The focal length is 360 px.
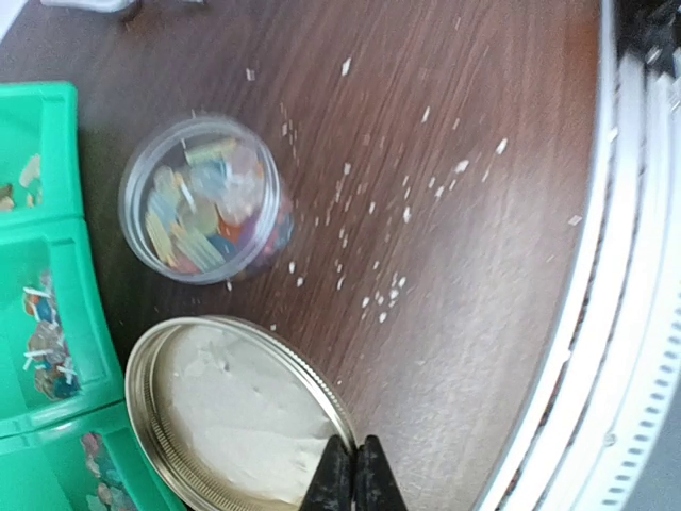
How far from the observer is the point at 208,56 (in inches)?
8.97

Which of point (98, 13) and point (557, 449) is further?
point (98, 13)

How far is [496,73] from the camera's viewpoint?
21.3 centimetres

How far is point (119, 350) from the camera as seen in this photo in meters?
0.217

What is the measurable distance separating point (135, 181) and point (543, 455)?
0.298m

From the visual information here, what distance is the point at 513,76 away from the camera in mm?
212

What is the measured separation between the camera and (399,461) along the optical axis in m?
0.200

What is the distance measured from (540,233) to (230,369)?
7.64 inches

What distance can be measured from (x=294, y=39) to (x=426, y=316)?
0.213 m

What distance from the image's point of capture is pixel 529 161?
0.208 m

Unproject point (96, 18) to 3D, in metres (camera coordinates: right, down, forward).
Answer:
(-0.260, -0.255, 0.243)

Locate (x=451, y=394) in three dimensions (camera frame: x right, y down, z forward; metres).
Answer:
(0.062, 0.077, 0.201)

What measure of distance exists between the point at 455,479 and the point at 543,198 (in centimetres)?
19.0

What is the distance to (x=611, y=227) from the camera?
0.657 feet

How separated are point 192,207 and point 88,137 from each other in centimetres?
16.7

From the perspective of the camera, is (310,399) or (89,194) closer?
(310,399)

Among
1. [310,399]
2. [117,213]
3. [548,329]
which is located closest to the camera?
[310,399]

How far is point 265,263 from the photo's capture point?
0.692 feet

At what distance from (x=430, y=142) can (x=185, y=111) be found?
174 mm

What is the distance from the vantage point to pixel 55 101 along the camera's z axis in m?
0.190

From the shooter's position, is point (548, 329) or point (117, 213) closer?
point (548, 329)

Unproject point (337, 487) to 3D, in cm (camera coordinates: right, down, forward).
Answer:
(-0.3, 5.0, 7.1)

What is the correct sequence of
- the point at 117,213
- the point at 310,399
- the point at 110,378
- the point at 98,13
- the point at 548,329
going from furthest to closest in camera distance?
the point at 98,13
the point at 117,213
the point at 548,329
the point at 110,378
the point at 310,399
